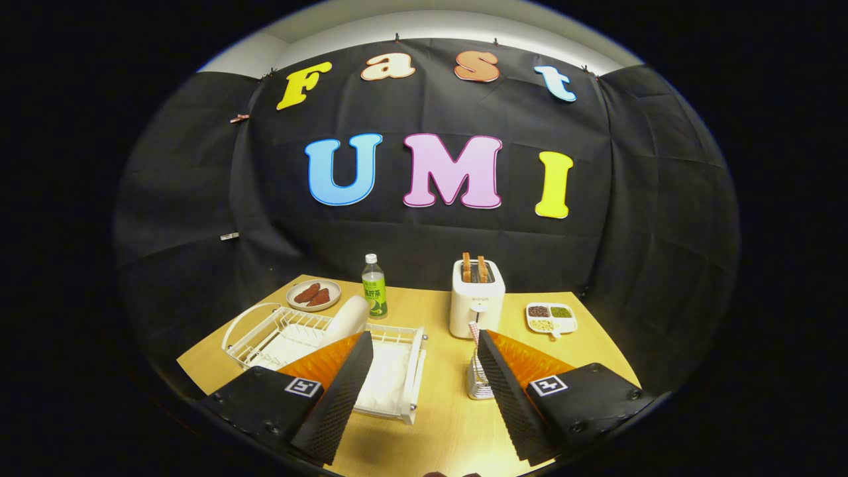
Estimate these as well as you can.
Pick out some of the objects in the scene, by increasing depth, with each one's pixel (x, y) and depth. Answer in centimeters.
- white wire dish rack: [391, 388], 33.0 cm
- white toaster: [480, 303], 46.0 cm
- white divided plate: [561, 325], 49.0 cm
- green plastic bottle: [373, 276], 55.8 cm
- colorful letter cutout: [476, 162], 71.7 cm
- colorful letter cutout: [552, 205], 75.3 cm
- colorful letter cutout: [322, 187], 75.6 cm

